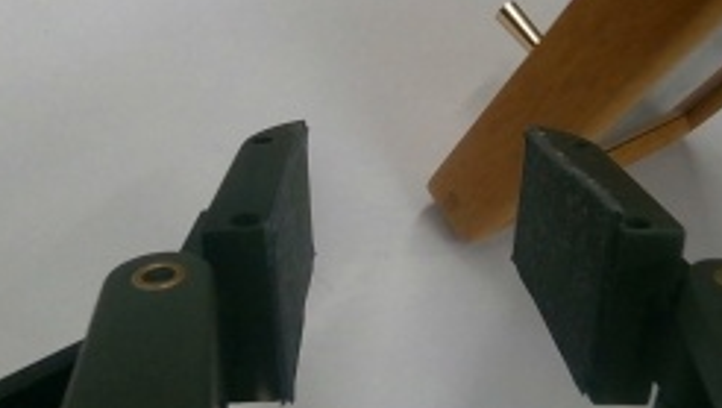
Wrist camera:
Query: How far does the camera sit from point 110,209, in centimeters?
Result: about 15.9 cm
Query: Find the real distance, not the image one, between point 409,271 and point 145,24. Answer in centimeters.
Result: about 11.4 cm
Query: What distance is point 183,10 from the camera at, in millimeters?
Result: about 209 mm
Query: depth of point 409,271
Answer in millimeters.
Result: about 170 mm
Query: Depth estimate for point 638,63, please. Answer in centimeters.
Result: about 10.9 cm
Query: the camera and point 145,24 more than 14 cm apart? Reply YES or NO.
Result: YES
